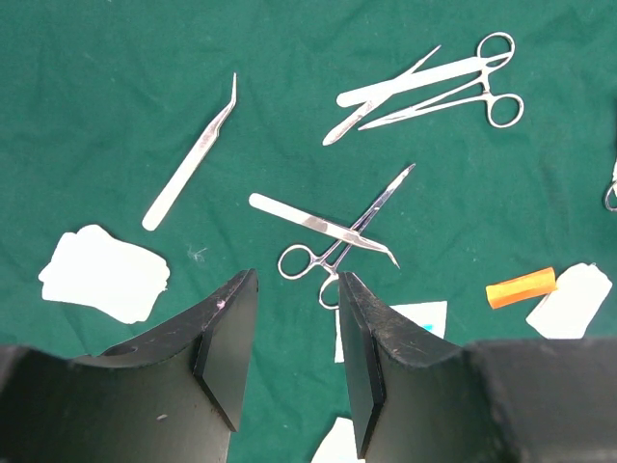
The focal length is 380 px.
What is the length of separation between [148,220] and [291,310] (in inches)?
4.83

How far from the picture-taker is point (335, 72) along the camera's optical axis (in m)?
0.251

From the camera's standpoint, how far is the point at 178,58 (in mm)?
235

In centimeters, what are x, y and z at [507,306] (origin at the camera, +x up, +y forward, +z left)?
(-5.9, 32.1, -16.8)

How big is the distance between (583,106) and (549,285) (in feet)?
0.476

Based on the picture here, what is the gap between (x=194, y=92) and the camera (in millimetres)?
241

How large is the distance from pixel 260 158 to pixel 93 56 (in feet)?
0.384

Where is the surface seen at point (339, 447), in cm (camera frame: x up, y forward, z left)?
(-18.4, 32.8, -2.5)

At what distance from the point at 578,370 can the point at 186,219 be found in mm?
256

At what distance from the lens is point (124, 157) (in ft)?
0.805

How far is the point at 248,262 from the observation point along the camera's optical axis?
0.277m

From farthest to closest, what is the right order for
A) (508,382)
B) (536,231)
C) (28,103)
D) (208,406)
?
1. (536,231)
2. (28,103)
3. (208,406)
4. (508,382)

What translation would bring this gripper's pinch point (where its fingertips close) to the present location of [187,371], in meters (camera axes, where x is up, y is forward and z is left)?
(-0.009, -0.081, 0.017)

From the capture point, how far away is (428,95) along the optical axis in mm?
264

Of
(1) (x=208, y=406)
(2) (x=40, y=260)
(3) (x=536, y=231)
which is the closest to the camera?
(1) (x=208, y=406)

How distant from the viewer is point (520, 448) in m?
0.028

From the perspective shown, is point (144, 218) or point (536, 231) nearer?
point (144, 218)

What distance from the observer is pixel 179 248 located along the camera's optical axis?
26.7cm

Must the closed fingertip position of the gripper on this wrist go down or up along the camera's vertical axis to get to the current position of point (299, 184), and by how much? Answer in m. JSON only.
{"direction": "up", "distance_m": 0.053}

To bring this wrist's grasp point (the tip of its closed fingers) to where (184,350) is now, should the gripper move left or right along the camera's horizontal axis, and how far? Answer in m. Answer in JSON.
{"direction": "left", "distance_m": 0.019}

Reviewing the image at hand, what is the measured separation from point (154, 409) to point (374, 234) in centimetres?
24.2

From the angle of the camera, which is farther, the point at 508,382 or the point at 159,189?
the point at 159,189

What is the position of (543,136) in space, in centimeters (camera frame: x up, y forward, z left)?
(7.6, 28.4, -17.6)

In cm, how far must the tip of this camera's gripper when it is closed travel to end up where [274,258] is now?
13.1

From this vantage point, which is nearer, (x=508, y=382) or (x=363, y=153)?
(x=508, y=382)

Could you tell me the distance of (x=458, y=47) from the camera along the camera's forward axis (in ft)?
0.846

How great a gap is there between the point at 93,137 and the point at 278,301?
168mm
